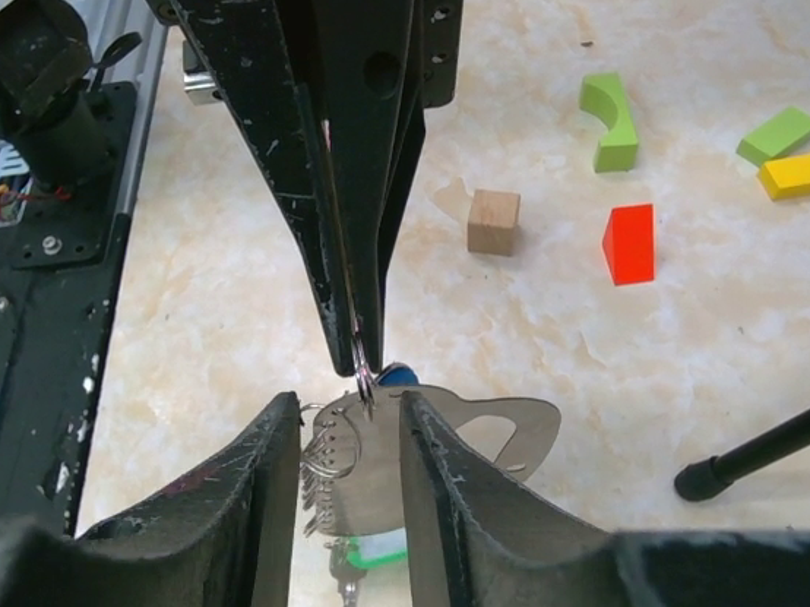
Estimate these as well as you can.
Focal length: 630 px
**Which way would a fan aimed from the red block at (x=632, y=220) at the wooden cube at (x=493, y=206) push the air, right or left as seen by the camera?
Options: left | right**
left

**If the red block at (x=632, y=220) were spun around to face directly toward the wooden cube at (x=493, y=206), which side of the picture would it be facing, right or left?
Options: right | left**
left

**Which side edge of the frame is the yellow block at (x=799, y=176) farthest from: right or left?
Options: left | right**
left

